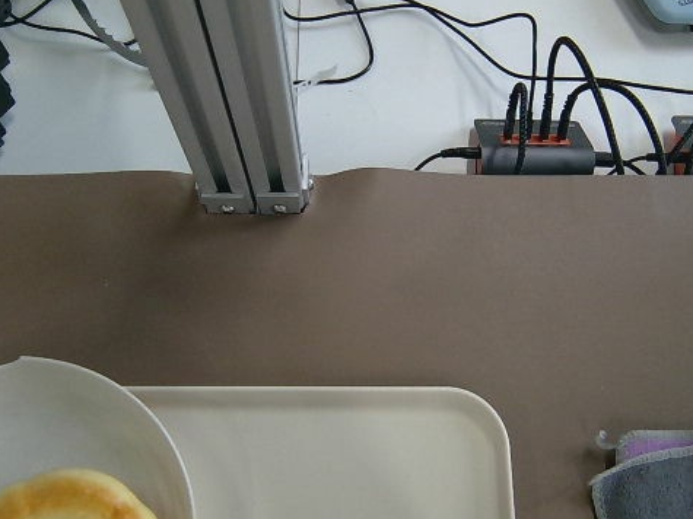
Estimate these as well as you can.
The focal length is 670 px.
Compare the depth of the surface at <454, 448> and the surface at <231, 43>; which is closer to the camera?
Answer:
the surface at <231, 43>
How far off is the surface at <321, 190> from the surface at <190, 266>?
Answer:
9.7 cm
please estimate depth for the surface at <190, 266>
Answer:
42.9 cm
Which has the larger distance to the camera, the surface at <536, 18> or the surface at <477, 328>?
Answer:
the surface at <536, 18>
depth from camera for the surface at <226, 22>
Answer:
30.0 cm
How far off is the surface at <321, 190> from whoever took this picture?
Answer:
44.8 cm
how far apart the surface at <454, 448> and the surface at <231, 43>
Answer:
24.4 cm
